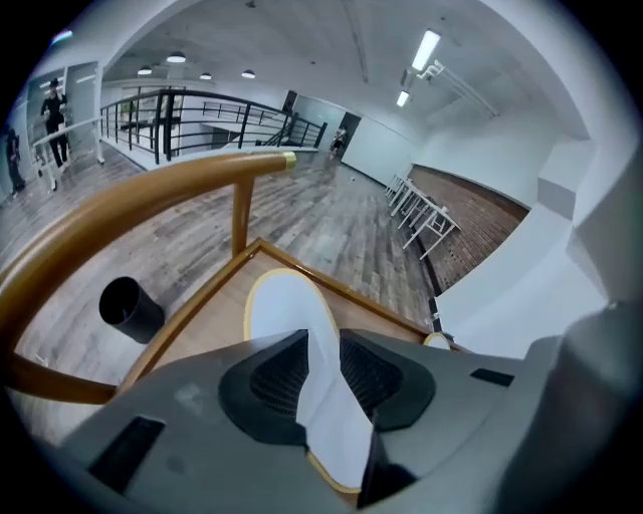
Which of these is closer to the viewer: pixel 392,146 or pixel 193,237?
I'd say pixel 193,237.
Need depth of the white slipper @ 285,311 from the camera.
The white slipper @ 285,311 sits about 0.14 metres away.
What's the depth to pixel 374,205?
Around 3.09 metres.
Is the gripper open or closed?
Closed around an object
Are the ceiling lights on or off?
The ceiling lights are on.
What's the depth to pixel 448,167?
Estimated at 2.27 metres.
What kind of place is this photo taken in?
It is a large indoor room with a wood-look plank floor and white walls.
